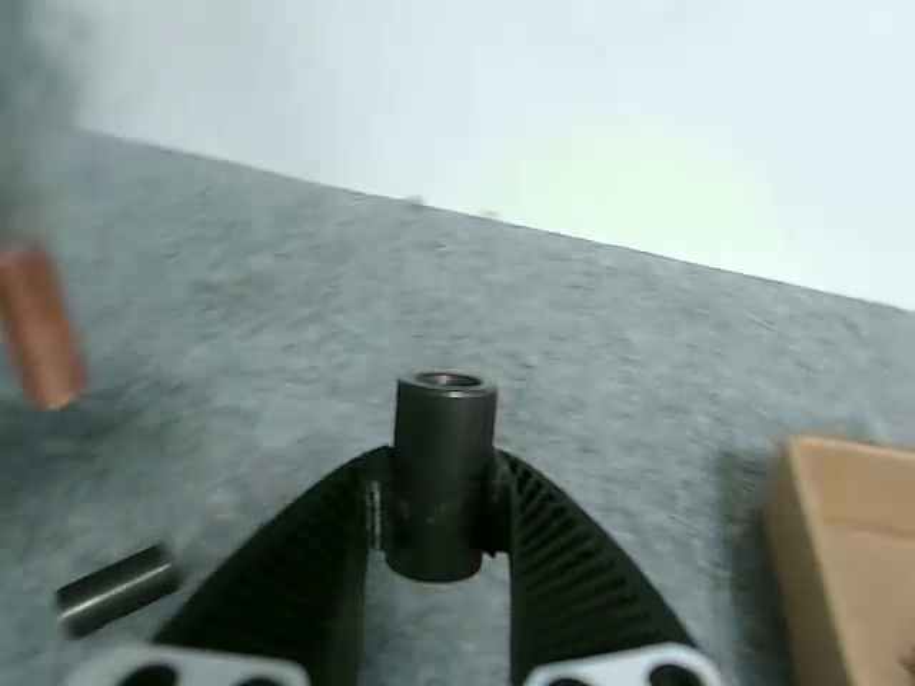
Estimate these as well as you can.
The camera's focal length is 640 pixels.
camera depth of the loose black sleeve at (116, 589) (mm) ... 211
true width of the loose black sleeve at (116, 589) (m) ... 0.017
